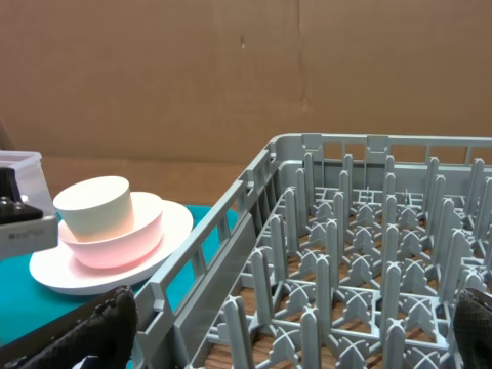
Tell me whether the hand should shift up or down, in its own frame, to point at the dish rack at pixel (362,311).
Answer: Down.
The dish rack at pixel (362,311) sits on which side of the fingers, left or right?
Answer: Right.
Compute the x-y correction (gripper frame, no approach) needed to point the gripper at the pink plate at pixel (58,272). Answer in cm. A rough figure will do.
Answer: Left by 26 cm; down by 17 cm.
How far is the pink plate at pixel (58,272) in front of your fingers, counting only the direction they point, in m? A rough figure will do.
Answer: 0.22 m.
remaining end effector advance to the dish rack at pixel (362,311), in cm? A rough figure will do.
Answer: 14 cm.
